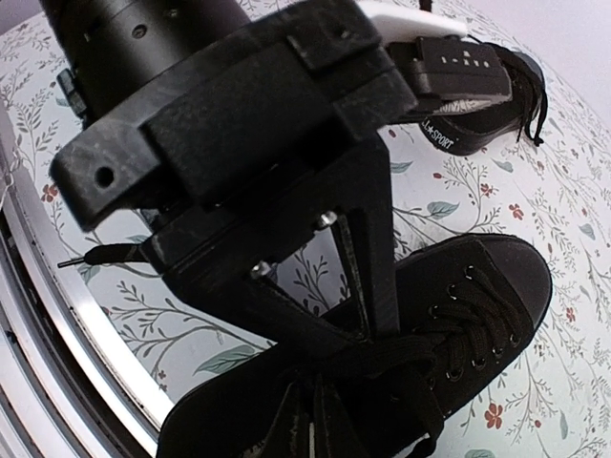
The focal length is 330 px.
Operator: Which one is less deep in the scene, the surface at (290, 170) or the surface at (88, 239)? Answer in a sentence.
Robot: That's the surface at (290, 170).
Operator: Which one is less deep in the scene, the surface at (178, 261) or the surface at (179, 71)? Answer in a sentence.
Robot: That's the surface at (179, 71).
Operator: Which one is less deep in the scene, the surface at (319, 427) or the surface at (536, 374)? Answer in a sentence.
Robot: That's the surface at (319, 427).
